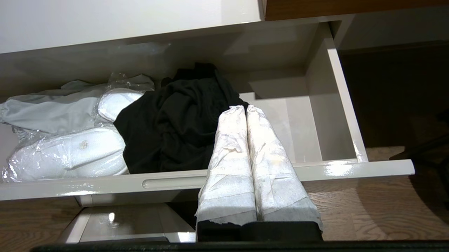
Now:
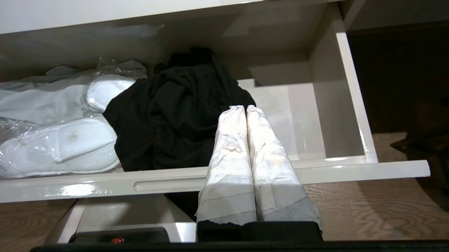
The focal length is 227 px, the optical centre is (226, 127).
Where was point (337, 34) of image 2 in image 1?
[328, 50]
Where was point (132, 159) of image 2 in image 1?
[140, 165]
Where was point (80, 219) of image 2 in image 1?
[84, 229]
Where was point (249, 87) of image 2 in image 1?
[249, 100]
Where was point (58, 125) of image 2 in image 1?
[70, 135]
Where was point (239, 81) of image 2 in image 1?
[240, 94]
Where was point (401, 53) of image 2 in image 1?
[395, 71]
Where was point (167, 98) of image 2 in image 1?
[174, 107]
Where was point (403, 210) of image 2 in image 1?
[406, 224]
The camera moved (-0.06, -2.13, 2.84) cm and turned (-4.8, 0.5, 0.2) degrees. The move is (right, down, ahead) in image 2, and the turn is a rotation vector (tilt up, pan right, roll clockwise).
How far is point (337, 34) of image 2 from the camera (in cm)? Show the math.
Same point in image 1: (328, 50)
Lens distortion: small
With the camera's turn undone = (328, 50) rotated by (4.8, -0.5, -0.2) degrees = (329, 28)
Parallax in x = 329 - 337 = -8 px, too small to triangulate
Estimated depth ≈ 36.6 cm
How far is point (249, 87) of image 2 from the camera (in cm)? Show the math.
Same point in image 1: (249, 100)
Lens distortion: small
With the camera's turn undone = (249, 100) rotated by (4.8, -0.5, -0.2) degrees = (247, 80)
Parallax in y = 80 - 87 = -7 px, too small to triangulate
Estimated depth ≈ 52.0 cm
